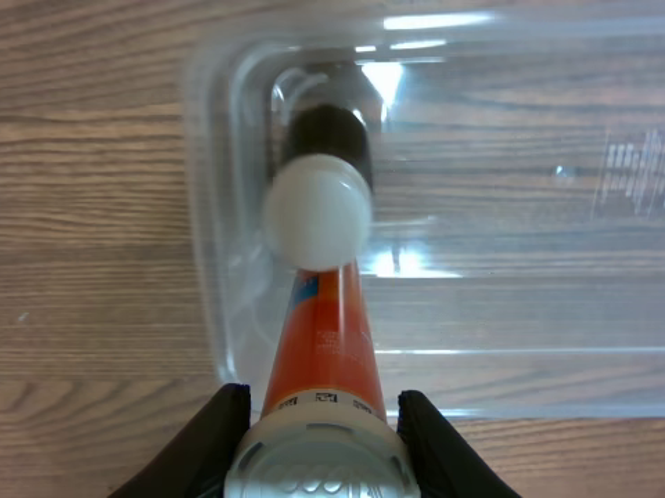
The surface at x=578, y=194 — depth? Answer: About 23.6 centimeters
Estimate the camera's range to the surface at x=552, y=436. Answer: About 29.5 centimeters
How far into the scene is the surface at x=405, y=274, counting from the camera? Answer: About 25.2 centimeters
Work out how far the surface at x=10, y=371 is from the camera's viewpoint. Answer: About 27.5 centimeters
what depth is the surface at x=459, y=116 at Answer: About 22.2 centimeters
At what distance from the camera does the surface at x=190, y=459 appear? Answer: About 6.2 centimeters
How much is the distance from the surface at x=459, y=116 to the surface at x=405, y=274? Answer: About 8.7 centimeters
